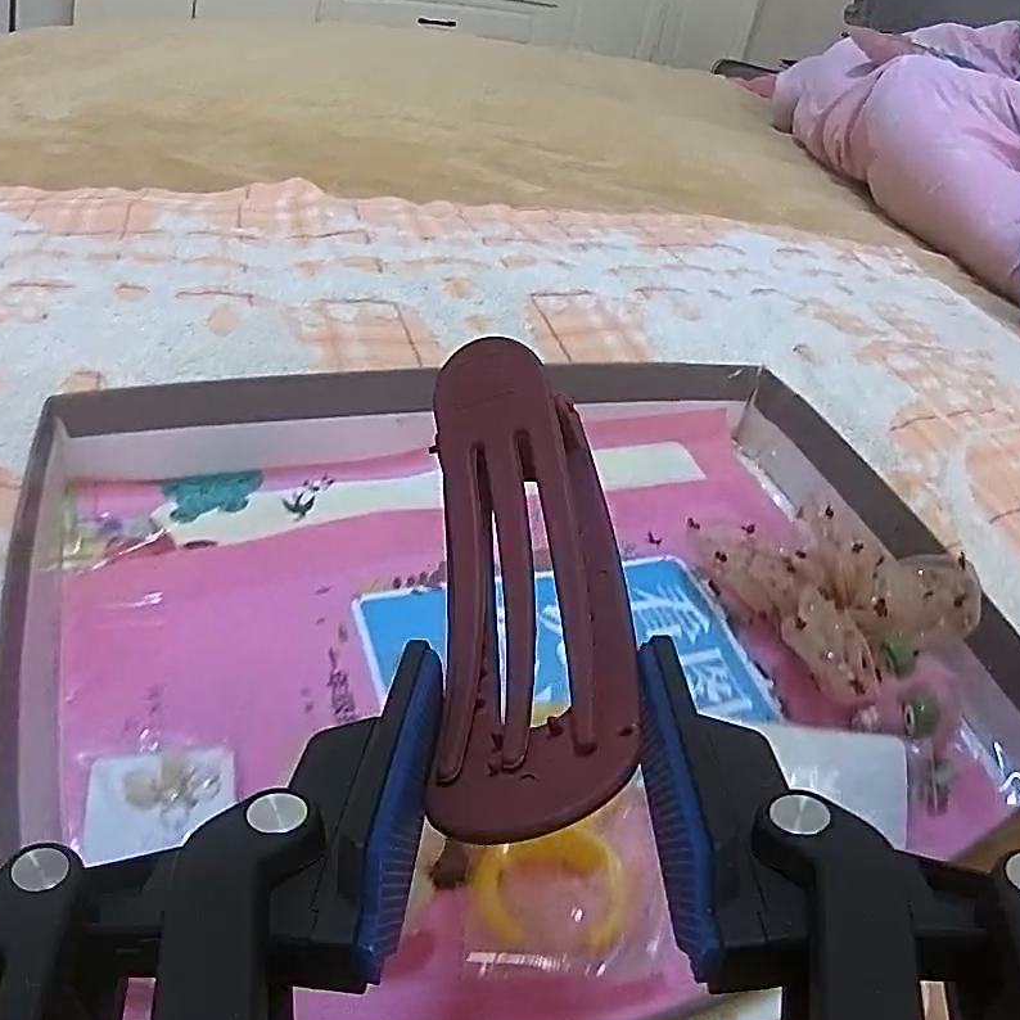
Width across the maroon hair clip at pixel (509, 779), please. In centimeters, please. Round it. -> 3 cm
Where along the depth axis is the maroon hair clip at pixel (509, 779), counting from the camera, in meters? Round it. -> 0.11 m
